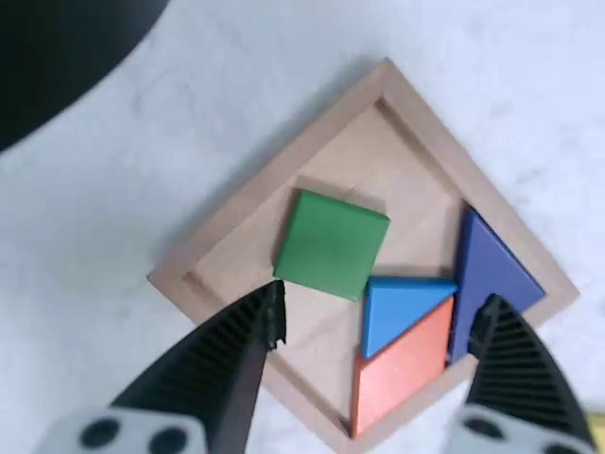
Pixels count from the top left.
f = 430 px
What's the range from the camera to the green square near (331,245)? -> 0.164 m
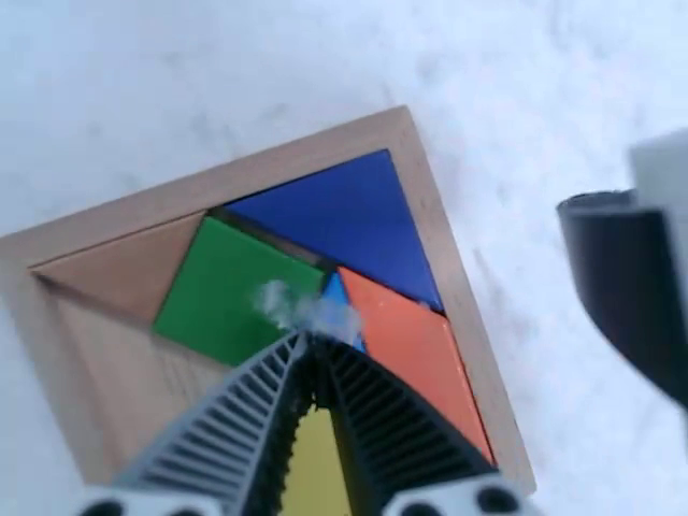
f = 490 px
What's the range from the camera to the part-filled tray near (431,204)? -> 0.125 m
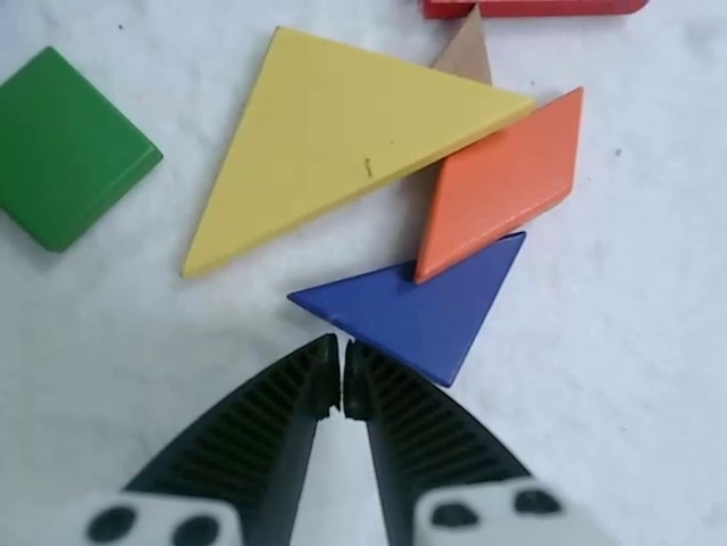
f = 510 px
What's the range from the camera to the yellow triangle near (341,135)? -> 0.130 m
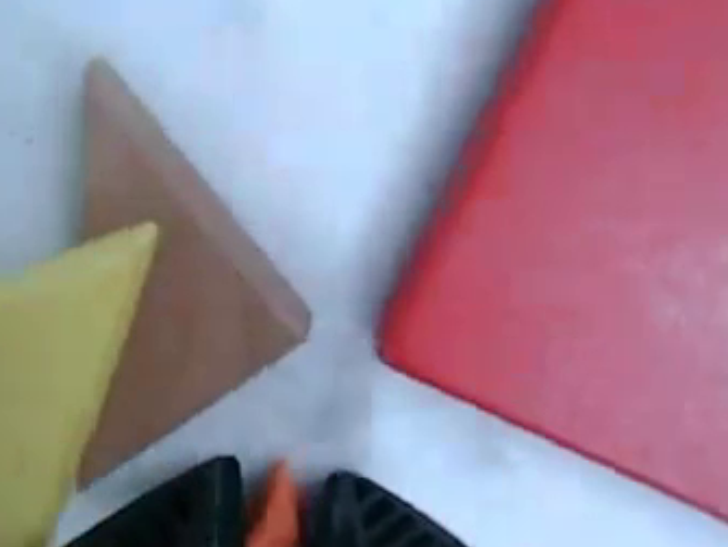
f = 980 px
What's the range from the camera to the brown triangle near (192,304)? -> 0.096 m
